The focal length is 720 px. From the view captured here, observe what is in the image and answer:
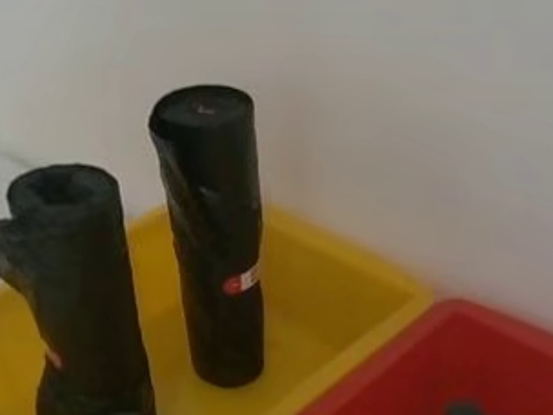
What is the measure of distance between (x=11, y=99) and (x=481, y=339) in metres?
0.452

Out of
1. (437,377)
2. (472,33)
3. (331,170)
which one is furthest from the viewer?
(331,170)

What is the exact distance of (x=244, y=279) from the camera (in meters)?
0.357

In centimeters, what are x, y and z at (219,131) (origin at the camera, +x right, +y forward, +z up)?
(-2.5, 31.2, 3.2)

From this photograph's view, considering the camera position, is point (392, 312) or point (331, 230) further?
point (331, 230)

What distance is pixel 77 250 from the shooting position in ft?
0.836

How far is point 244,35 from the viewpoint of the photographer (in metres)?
0.407

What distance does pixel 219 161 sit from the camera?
31.8cm

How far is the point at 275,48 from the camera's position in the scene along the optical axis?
397mm

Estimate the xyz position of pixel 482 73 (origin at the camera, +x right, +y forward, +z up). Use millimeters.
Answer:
(90, 320, 58)

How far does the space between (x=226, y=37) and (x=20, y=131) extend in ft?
0.952

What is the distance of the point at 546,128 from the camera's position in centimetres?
30.9

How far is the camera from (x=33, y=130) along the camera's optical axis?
0.612 metres

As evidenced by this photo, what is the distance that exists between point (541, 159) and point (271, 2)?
162 millimetres

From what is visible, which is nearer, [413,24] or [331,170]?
[413,24]

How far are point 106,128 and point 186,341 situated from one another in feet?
0.627

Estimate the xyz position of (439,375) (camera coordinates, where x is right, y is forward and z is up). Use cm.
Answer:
(8.1, 35.3, -8.4)

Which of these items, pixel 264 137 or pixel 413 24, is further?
pixel 264 137

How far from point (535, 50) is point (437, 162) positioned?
7.4 cm

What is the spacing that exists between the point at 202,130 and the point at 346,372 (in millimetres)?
122

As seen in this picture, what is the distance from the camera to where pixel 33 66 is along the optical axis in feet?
1.866

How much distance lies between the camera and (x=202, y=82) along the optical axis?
0.444 meters

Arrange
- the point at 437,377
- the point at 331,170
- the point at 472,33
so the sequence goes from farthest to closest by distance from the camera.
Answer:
the point at 331,170 > the point at 437,377 > the point at 472,33
